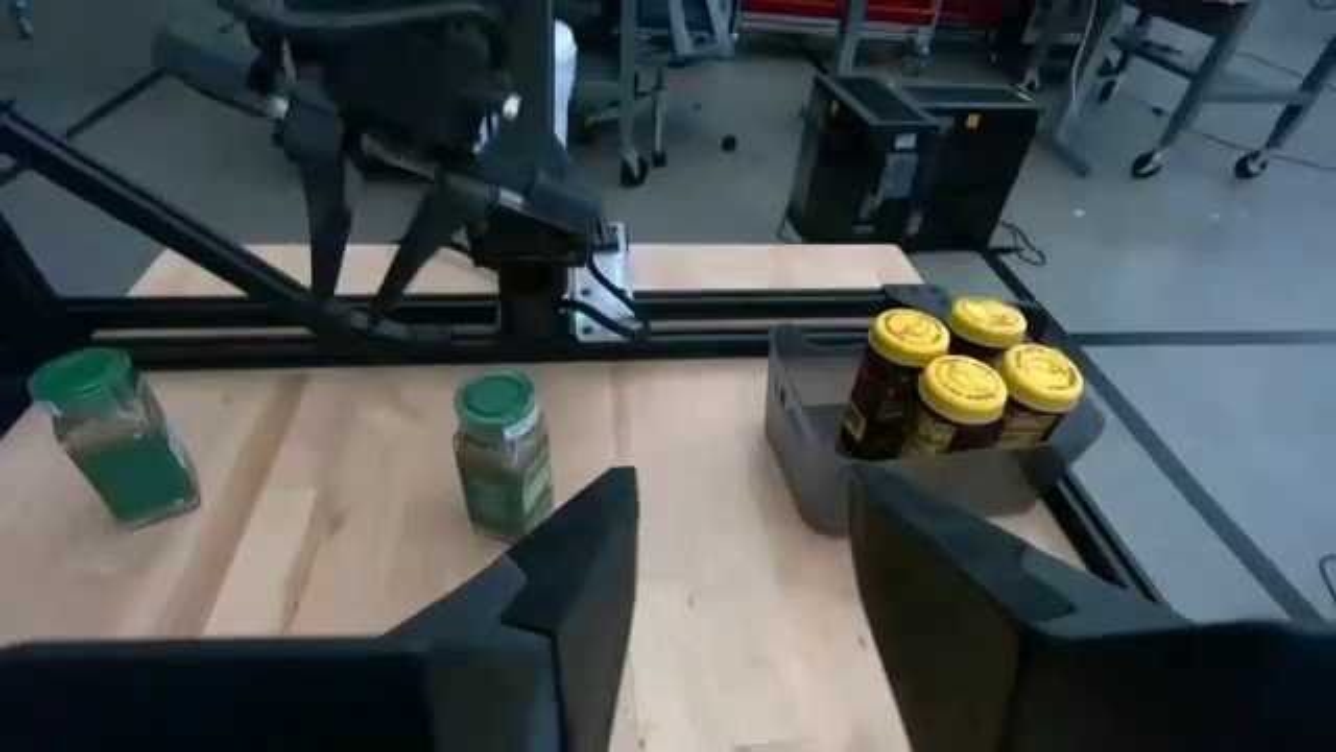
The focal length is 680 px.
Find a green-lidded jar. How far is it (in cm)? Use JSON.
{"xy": [117, 439], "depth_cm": 37.3}
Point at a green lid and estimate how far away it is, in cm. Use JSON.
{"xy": [90, 368], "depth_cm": 36.5}
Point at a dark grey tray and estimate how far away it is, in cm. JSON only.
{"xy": [990, 481], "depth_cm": 42.9}
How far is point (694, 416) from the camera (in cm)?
52.6
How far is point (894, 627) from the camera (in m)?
0.083
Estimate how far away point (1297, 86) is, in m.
3.226
